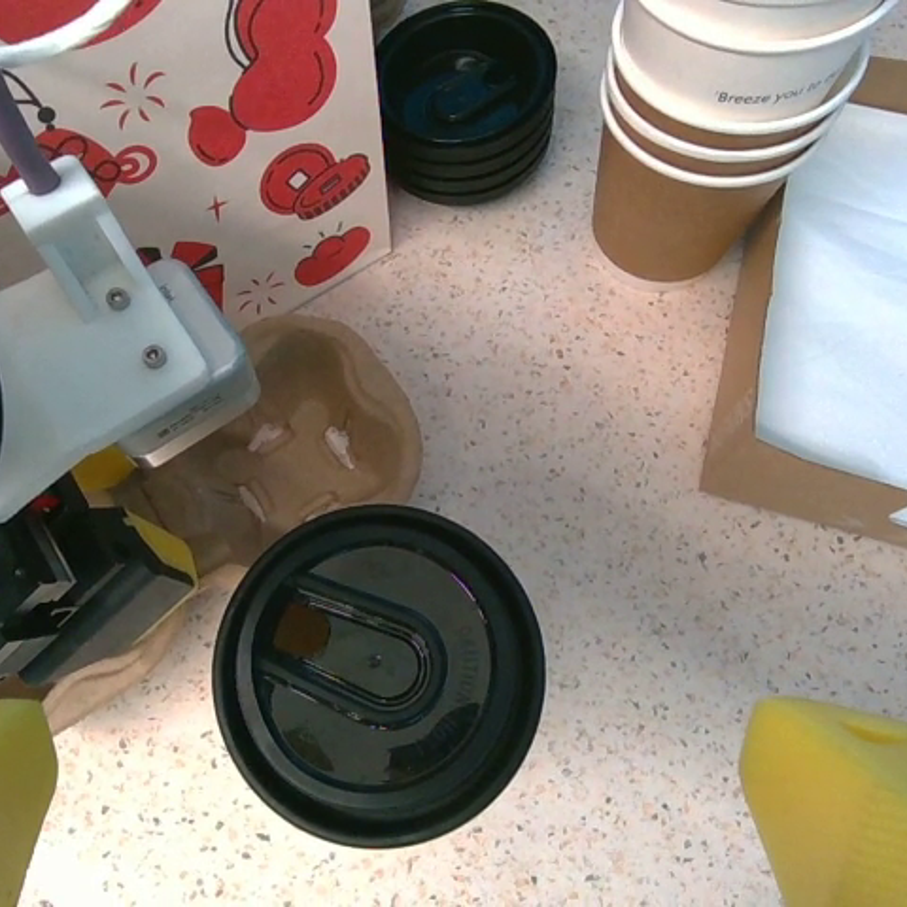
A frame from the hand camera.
Vertically in the image, from the white napkin at 875,339 to the paper bag at 220,118: up or down?
up
Compared with the paper bag at 220,118, is the white napkin at 875,339 on the right or the left in the picture?
right
i'm wondering: would 50 cm forward leave the fingertips short of the paper bag at 220,118? Write 1 for yes and 0 for no.
0
